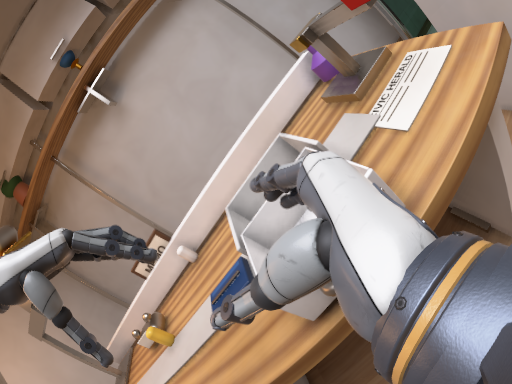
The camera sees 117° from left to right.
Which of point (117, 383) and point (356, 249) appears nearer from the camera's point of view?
point (356, 249)

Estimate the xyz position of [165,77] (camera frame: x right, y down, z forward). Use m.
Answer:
(-0.682, -0.863, 1.668)

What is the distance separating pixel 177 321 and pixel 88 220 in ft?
5.602

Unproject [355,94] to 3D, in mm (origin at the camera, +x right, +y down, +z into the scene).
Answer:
(208, -204, 469)

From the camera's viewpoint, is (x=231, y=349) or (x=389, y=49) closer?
(x=231, y=349)

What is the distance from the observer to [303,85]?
745 mm

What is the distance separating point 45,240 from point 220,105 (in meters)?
1.804

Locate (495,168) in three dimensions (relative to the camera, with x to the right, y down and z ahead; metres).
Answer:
(0.586, -0.057, 0.411)

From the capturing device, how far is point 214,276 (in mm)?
611

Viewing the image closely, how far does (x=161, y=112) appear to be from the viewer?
174.0 centimetres

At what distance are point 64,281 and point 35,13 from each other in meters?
2.277

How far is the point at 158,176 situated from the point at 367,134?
176.8cm

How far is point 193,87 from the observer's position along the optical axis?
1.739m

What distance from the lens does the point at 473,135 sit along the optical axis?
0.224 meters

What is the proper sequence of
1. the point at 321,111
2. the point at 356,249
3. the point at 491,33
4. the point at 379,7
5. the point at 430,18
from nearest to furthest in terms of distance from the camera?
the point at 356,249
the point at 491,33
the point at 321,111
the point at 430,18
the point at 379,7

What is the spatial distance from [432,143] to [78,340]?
450 millimetres

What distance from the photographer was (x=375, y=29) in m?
1.874

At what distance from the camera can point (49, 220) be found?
5.690 ft

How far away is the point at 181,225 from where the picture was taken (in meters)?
0.806

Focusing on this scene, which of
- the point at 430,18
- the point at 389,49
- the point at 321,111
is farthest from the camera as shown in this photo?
the point at 430,18

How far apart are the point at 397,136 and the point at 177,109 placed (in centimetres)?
172.9

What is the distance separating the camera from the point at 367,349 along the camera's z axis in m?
0.828
